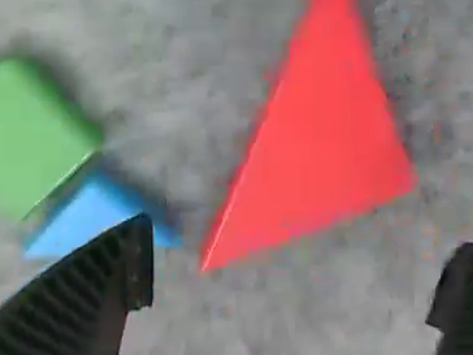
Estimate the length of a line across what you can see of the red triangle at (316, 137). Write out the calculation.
Real span ≈ 5.0 cm
Edges: (260, 114), (414, 179)
Apparent span = √((414 − 260)² + (179 − 114)²) = 167 px
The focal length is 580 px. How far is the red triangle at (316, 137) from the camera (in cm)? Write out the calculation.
Depth = focal length × real span / apparent span = 580 × 5.0 / 167 = 17.4 cm
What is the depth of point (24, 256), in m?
0.192
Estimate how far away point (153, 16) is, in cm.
16.3
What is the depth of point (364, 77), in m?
0.162
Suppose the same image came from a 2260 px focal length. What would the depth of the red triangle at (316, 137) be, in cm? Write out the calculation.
Depth = focal length × real span / apparent span = 2260 × 5.0 / 167 = 67.7 cm
